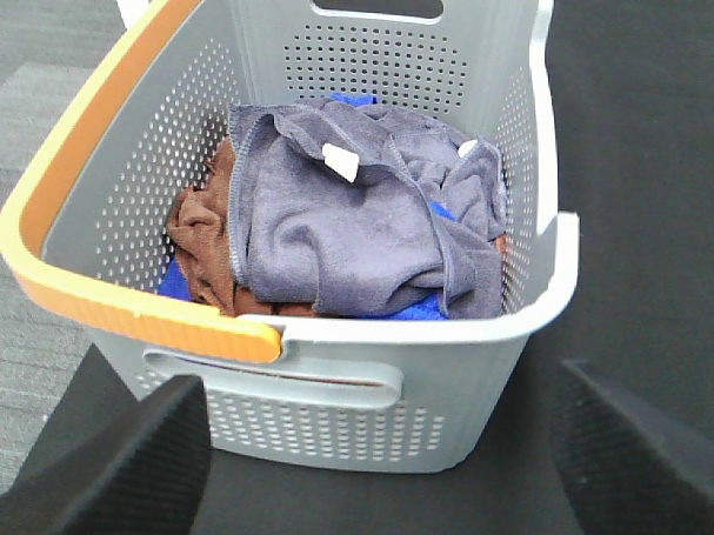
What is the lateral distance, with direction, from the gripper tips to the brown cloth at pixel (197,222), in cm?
About 12.3 centimetres left.
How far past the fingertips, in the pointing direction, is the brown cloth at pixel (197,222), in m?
0.299 metres in the pointing direction.
